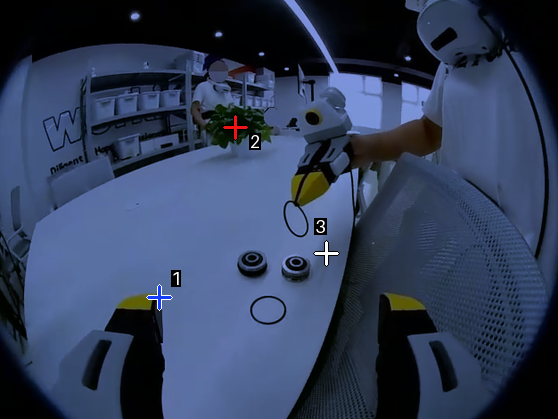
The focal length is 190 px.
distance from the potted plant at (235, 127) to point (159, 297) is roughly 0.939 m
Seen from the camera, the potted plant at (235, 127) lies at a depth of 0.885 m.
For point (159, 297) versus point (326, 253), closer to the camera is point (159, 297).
